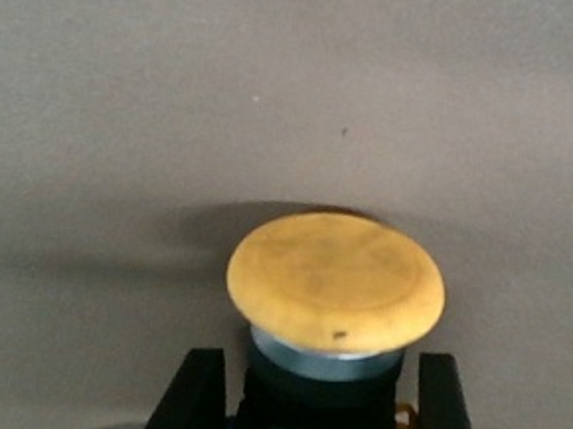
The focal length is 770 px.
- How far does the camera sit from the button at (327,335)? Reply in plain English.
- 0.13m, roughly.
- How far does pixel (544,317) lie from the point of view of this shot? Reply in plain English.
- Roughly 0.17m.
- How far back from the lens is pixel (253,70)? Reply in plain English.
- It's 0.15m away.
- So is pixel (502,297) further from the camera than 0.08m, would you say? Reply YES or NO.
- YES
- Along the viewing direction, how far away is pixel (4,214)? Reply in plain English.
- Approximately 0.16m.
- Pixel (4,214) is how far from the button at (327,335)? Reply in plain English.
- Roughly 0.07m.
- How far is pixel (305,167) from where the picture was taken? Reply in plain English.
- Close to 0.15m.
